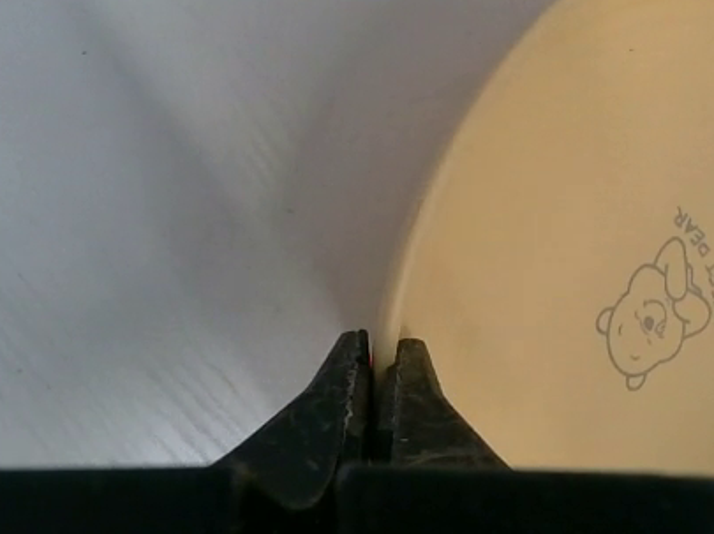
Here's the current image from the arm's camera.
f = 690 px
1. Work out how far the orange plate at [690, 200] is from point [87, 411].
It comes to 6.6 inches.
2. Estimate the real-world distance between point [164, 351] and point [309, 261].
About 1.7 inches.
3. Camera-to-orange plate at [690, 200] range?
7.1 inches or so.
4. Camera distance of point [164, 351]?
7.1 inches.
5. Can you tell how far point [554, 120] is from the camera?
Its depth is about 6.3 inches.
